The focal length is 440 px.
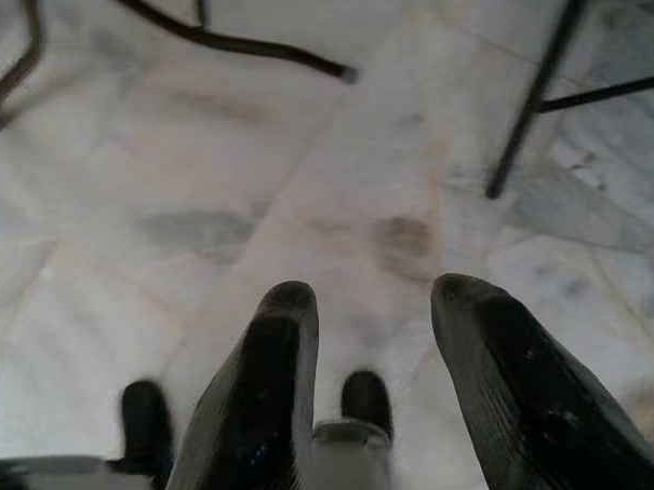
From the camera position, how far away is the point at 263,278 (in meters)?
0.666

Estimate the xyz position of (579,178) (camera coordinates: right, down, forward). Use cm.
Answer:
(38.5, -10.1, 65.5)

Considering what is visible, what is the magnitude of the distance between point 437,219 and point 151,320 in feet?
1.515

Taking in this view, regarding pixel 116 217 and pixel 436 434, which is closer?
pixel 436 434

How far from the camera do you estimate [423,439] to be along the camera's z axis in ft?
1.996

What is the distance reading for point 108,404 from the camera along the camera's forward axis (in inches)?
25.89

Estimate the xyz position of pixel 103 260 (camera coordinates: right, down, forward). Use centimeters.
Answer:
(-35.6, 2.5, 69.7)

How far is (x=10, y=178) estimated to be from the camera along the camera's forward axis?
766 mm

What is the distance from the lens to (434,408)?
24.19 inches

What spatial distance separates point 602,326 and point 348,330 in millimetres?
366

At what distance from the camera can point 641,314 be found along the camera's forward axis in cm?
61.8

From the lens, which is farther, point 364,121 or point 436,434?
point 364,121

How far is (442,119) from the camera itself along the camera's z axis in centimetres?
68.8

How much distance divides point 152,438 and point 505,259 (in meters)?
0.566

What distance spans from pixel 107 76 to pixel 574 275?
875mm

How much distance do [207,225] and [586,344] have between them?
0.593m

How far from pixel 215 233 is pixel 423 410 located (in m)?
0.407

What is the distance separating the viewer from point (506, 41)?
73.2 cm

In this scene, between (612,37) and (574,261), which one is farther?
(612,37)

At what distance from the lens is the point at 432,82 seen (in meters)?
0.708

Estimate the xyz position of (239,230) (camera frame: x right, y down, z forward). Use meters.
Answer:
(-0.137, -0.022, 0.684)
